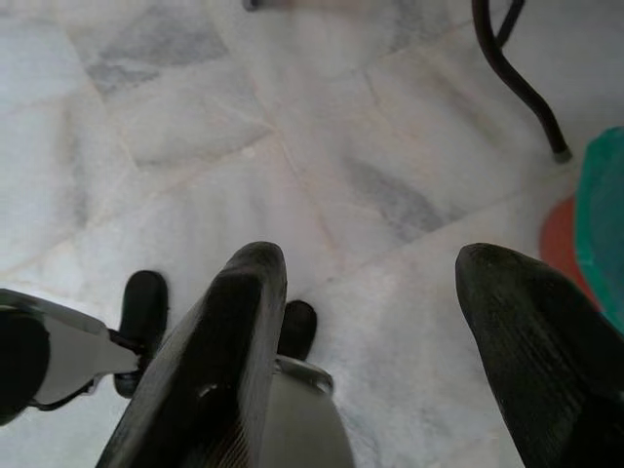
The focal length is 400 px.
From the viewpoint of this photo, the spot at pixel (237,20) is 73.4 centimetres away.
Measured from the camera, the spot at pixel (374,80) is 70.9 centimetres away.
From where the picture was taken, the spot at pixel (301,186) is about 67.4 centimetres away.
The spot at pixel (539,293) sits 6.8 centimetres from the camera.
